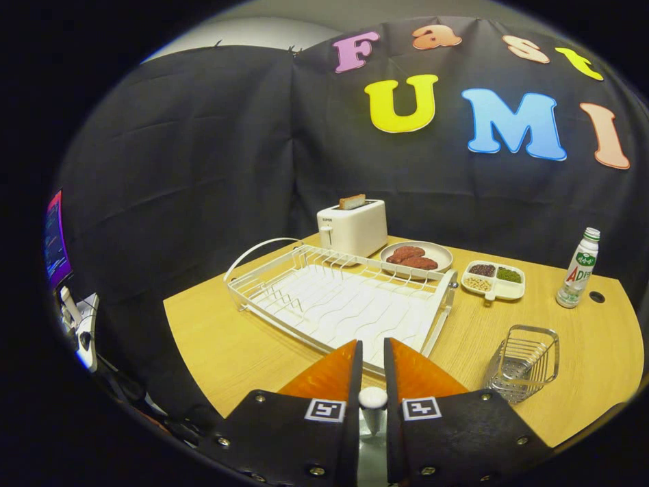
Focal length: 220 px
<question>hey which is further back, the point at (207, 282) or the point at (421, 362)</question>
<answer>point at (207, 282)</answer>
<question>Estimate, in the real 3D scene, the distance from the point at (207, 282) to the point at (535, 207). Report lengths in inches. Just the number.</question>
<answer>42.6</answer>
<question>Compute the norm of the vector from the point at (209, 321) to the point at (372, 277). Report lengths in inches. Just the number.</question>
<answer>16.0</answer>
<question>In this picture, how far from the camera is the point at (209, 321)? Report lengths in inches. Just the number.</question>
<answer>17.0</answer>
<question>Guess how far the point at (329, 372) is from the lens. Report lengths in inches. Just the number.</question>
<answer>3.7</answer>
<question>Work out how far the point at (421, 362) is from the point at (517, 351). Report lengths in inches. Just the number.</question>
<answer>11.1</answer>
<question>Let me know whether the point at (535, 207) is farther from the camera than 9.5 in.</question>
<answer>Yes.</answer>
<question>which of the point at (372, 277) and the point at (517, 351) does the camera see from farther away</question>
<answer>point at (372, 277)</answer>
